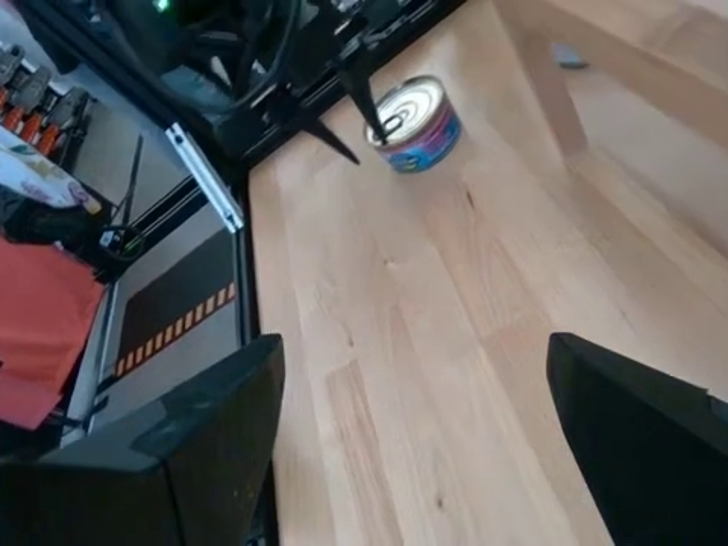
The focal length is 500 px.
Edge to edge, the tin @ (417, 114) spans 7.9 cm.
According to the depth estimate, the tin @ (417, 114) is 44.8 cm from the camera.
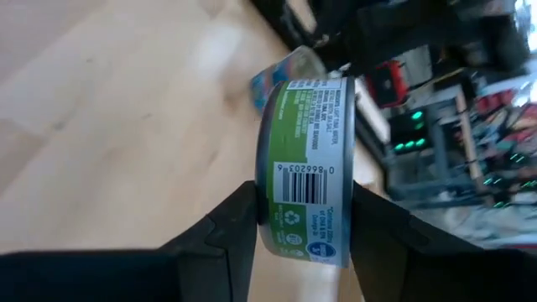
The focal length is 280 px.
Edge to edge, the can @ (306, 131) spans 3.3 cm.
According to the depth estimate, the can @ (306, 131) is 9.6 cm from the camera.
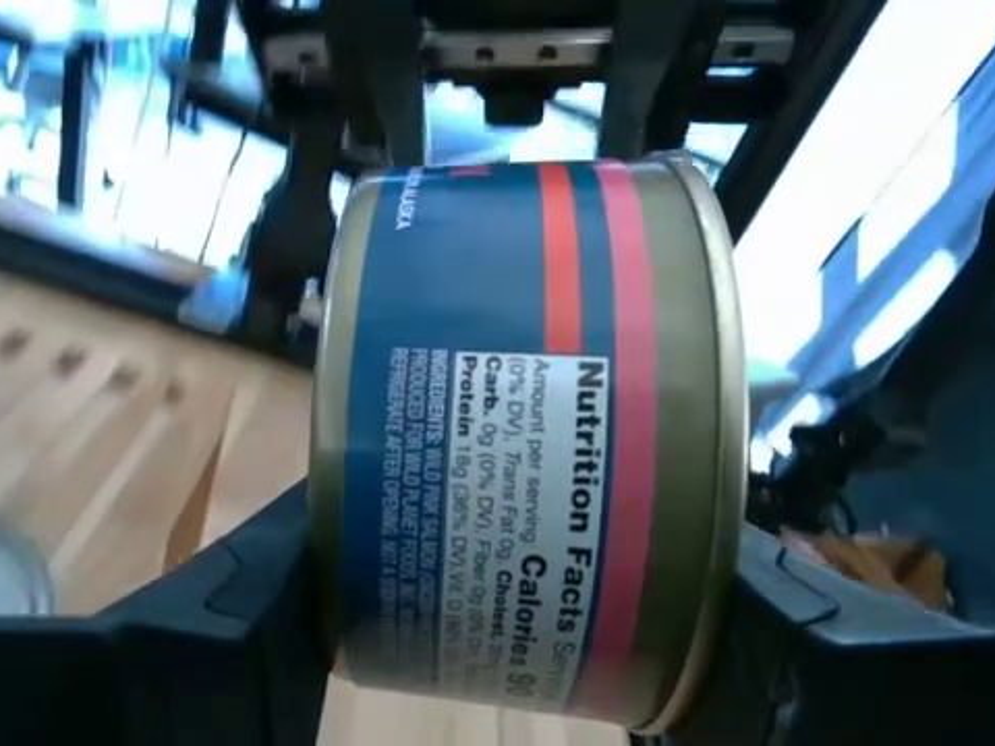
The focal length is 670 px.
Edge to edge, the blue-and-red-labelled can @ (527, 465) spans 4.4 cm.
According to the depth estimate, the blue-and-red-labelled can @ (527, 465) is 6.7 cm from the camera.
